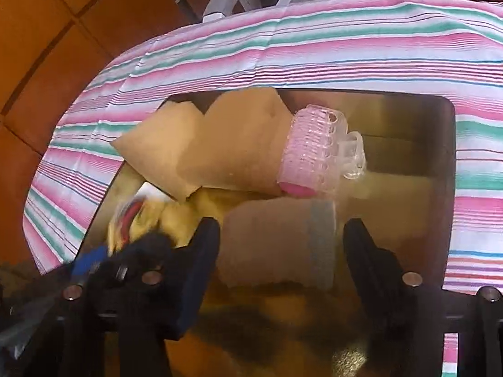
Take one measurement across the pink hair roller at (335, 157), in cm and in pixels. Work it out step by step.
True size ≈ 5.9 cm
Edge pixels: (285, 145), (365, 165)
Size in pixels = √((365 - 285)² + (165 - 145)²) = 82 px
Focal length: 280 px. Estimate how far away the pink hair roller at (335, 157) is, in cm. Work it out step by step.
Depth = focal length · true size / size in pixels = 280 · 5.9 / 82 = 20.1 cm
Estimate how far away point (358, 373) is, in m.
0.130
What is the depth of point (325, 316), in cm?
15.8
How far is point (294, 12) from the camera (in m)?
0.375
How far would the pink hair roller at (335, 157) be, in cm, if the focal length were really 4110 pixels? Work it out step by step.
Depth = focal length · true size / size in pixels = 4110 · 5.9 / 82 = 295.7 cm
